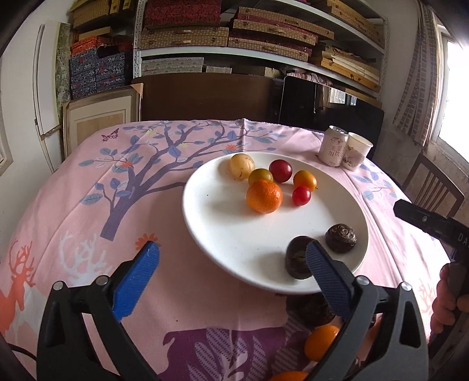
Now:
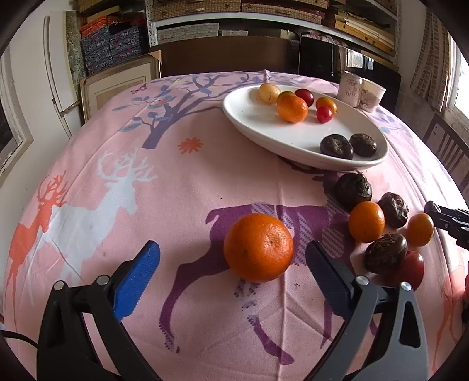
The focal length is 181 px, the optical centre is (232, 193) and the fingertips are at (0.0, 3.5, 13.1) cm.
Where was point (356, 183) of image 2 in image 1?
[320, 307]
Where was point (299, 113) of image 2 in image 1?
[270, 207]
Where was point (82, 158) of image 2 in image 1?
[46, 232]
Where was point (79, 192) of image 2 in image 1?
[45, 277]
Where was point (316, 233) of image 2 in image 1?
[270, 356]
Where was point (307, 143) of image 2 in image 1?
[274, 248]
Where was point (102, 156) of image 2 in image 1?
[63, 238]
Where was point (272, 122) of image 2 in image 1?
[239, 214]
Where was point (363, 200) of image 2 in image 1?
[325, 323]
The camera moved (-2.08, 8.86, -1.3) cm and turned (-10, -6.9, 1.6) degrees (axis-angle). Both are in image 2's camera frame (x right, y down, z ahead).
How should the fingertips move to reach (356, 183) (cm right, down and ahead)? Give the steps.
Match in image 1: (320, 307)
Lens distortion: too large to triangulate
Depth by eye ≈ 14.4 cm
Right of the camera ≈ 12.0 cm
Down from the camera ≈ -0.9 cm
Offset = (right, down, depth) − fingertips = (12.0, -0.9, 14.4) − (0.0, 3.5, 13.1) = (12.0, -4.4, 1.3) cm
Between the fingers? no
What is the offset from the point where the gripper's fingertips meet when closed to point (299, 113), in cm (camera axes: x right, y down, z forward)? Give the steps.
Match in image 1: (270, 207)
Lens distortion: too large to triangulate
Depth by eye ≈ 22.4 cm
Right of the camera ≈ 9.4 cm
Down from the camera ≈ -11.2 cm
Offset = (right, down, depth) − fingertips = (9.4, -11.2, 22.4) − (0.0, 3.5, 13.1) = (9.4, -14.7, 9.3) cm
Between the fingers? no
